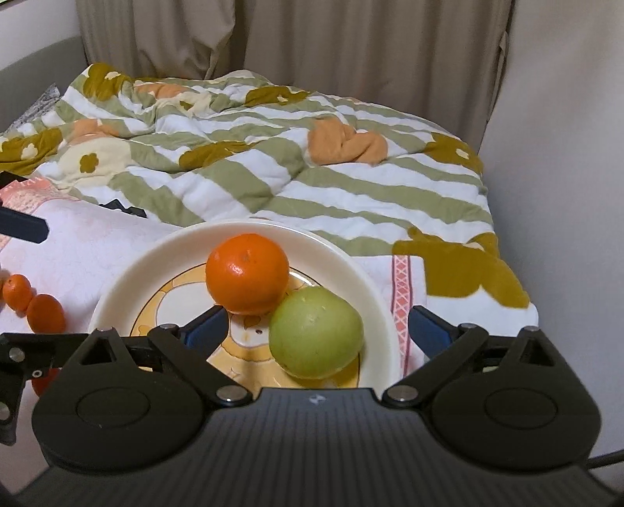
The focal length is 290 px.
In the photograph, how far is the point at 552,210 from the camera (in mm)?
537

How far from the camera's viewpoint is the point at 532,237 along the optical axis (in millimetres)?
619

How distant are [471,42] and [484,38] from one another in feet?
0.202

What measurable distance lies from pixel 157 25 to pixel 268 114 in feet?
2.742

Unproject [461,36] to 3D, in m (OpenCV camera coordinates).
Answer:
(0.584, -0.813, 0.847)

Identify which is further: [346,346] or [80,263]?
[80,263]

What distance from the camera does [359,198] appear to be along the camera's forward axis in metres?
0.621

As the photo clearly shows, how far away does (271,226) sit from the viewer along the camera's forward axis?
0.223 m

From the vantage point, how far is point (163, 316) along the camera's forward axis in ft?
0.617

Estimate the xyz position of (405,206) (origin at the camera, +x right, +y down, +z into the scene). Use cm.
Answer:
(19.0, -7.1, 60.3)

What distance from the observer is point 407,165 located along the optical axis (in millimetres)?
714

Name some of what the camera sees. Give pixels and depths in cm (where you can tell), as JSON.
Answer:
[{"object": "wall", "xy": [566, 156]}, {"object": "striped floral quilt", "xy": [273, 156], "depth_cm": 62.8}, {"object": "green apple", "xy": [315, 332], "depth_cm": 14.7}]

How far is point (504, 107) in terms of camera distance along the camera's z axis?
0.811m

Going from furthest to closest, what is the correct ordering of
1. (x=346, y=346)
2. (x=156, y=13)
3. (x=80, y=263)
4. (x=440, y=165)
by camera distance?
(x=156, y=13), (x=440, y=165), (x=80, y=263), (x=346, y=346)

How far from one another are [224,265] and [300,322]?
65 mm

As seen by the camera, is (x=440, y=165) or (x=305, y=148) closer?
(x=305, y=148)

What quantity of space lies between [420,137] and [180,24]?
1148 millimetres

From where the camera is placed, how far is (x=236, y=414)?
0.050 m
